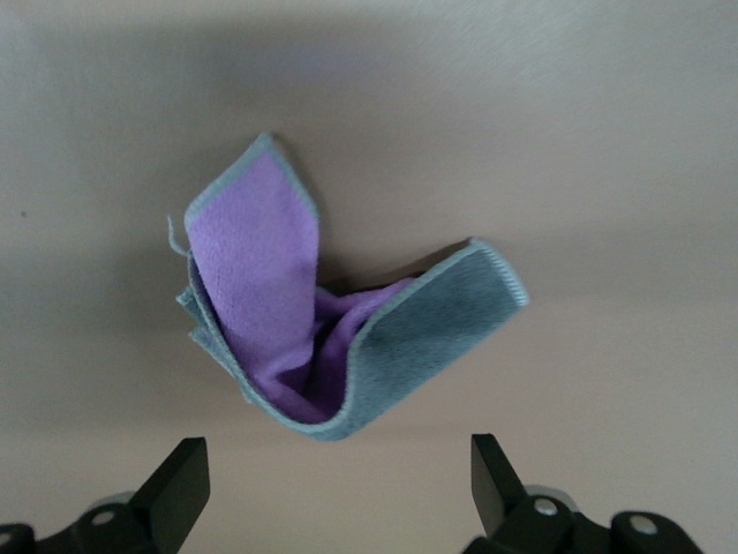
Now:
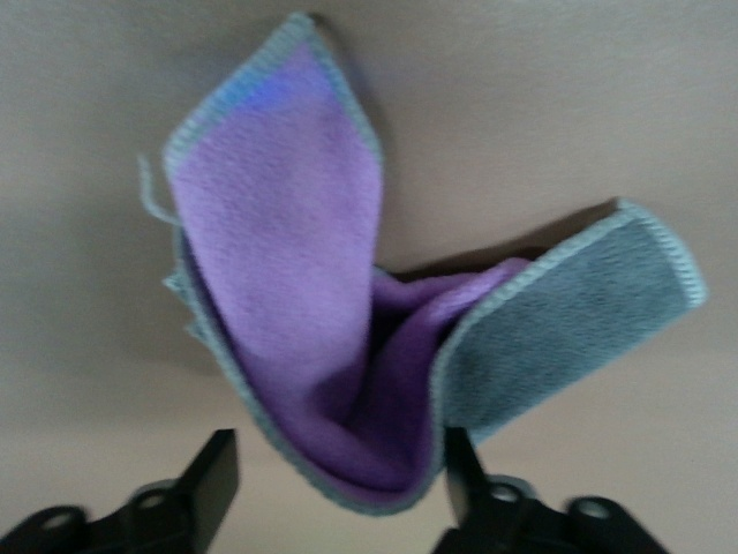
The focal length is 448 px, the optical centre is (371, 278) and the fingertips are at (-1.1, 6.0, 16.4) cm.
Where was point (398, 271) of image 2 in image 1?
[336, 289]
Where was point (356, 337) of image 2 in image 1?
[303, 329]
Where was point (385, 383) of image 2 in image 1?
[326, 364]
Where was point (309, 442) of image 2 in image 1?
[272, 398]
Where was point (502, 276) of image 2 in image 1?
[397, 288]
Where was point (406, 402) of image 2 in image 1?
[337, 373]
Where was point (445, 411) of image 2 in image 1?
[363, 379]
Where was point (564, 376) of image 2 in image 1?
[445, 356]
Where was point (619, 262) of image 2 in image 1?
[470, 277]
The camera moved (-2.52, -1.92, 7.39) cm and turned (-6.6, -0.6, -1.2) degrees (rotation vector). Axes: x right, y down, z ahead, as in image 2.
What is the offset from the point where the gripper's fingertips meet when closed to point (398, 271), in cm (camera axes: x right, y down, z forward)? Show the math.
Match in image 1: (336, 289)
Lens distortion: small
Without the rotation = (336, 289) rotated by (6.6, 0.6, 1.2) degrees = (341, 237)
Disparity in x = 341 - 398 = -57 px
Pixels from centre = 341 - 371 = -30 px
Depth = (focal length * move right - pixels from centre * move ahead) / disparity = (448 * (-2.52) - (-30) * 7.39) / (-57) = (-1128.96 - (-221.7)) / (-57) = -907.26 / (-57) = 15.9 cm
Right of the camera = (x - centre x) * depth / focal length = (398 - 371) * 15.9 / 448 = 1.0 cm
Down from the camera = (y - centre y) * depth / focal length = (271 - 278) * 15.9 / 448 = -0.2 cm
From the fingertips = (right, down, depth) - fingertips = (1.0, -0.2, 15.9) - (-1.1, 6.0, 16.4) = (2.1, -6.2, -0.5) cm
Between the fingers? no
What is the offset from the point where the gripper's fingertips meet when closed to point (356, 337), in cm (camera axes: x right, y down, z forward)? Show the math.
Match in image 1: (303, 329)
Lens distortion: small
Without the rotation = (303, 329) rotated by (6.6, 0.6, 1.2) degrees = (308, 276)
Disparity in y = 276 - 337 = -61 px
Pixels from centre = 276 - 278 = -2 px
Depth = (focal length * move down - pixels from centre * move ahead) / disparity = (448 * (-1.92) - (-2) * 7.39) / (-61) = (-860.16 - (-14.78)) / (-61) = -845.38 / (-61) = 13.9 cm
Right of the camera = (x - centre x) * depth / focal length = (356 - 371) * 13.9 / 448 = -0.5 cm
Down from the camera = (y - centre y) * depth / focal length = (337 - 278) * 13.9 / 448 = 1.8 cm
From the fingertips = (right, down, depth) - fingertips = (-0.5, 1.8, 13.9) - (-1.1, 6.0, 16.4) = (0.6, -4.2, -2.5) cm
Between the fingers? no
